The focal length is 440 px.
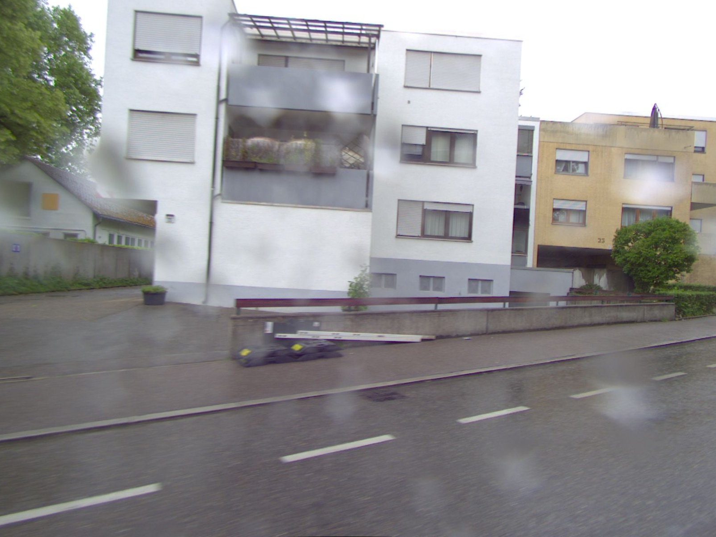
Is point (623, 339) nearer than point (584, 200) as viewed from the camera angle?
Yes

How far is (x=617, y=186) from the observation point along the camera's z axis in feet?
84.2

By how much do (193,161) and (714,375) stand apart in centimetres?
1263

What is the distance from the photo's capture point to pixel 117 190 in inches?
494

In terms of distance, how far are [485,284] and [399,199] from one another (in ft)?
14.9

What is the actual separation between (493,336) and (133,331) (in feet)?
23.7

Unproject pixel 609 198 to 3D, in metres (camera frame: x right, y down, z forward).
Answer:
(14.36, -3.85, 25.65)

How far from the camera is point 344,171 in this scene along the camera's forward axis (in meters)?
13.0

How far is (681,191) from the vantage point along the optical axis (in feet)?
85.0

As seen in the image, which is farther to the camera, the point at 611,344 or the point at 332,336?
the point at 611,344

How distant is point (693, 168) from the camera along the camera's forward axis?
29.4m

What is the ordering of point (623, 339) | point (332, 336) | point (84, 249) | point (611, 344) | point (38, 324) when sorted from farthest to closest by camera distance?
point (84, 249)
point (623, 339)
point (611, 344)
point (38, 324)
point (332, 336)

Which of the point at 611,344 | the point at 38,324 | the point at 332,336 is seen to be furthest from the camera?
the point at 611,344

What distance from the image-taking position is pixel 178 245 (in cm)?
1268

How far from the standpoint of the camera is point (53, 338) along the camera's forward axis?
7.35 metres

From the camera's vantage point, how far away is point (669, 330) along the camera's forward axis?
11407 millimetres

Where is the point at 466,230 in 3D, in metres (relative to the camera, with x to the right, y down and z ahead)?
(4.15, -1.42, 17.13)

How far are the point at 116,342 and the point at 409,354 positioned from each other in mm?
5213

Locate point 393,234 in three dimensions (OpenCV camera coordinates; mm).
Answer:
(1326, -1249, 16815)

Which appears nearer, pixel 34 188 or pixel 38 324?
pixel 38 324

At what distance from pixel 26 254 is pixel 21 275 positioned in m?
0.88

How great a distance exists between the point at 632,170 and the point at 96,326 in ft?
92.6

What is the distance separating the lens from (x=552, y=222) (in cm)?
2532
